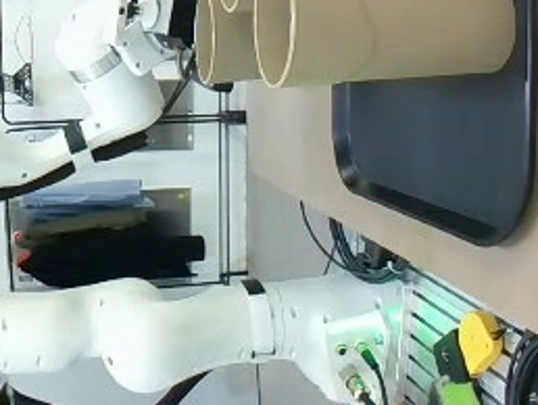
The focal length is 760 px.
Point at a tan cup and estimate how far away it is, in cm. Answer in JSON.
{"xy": [334, 17], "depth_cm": 42.4}
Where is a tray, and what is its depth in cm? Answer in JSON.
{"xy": [441, 147], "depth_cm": 57.2}
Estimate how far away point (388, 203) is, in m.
0.647
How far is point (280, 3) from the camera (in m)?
0.488
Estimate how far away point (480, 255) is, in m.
0.525
